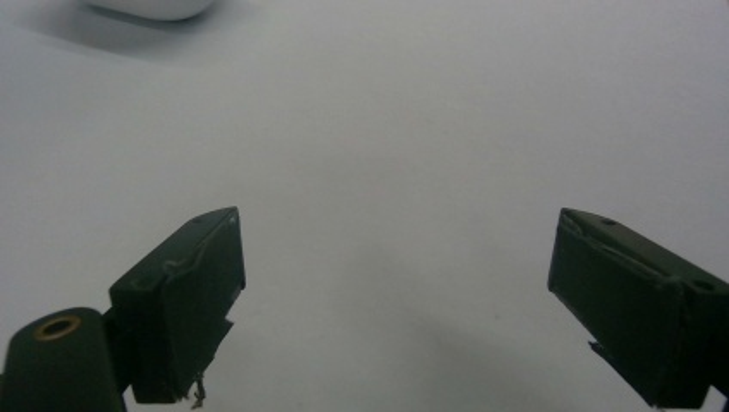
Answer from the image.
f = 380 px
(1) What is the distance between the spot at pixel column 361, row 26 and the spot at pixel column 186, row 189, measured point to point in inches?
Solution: 6.4 inches.
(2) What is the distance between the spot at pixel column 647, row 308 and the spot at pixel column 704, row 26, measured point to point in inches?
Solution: 11.8 inches.
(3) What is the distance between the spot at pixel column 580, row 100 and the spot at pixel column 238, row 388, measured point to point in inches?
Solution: 8.8 inches.
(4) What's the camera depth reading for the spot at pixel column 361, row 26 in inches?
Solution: 10.0 inches.
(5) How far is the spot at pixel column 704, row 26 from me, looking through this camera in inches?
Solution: 10.1 inches.
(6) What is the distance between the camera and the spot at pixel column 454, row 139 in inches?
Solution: 7.6 inches.
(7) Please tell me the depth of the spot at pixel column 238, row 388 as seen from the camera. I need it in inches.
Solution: 4.9 inches.
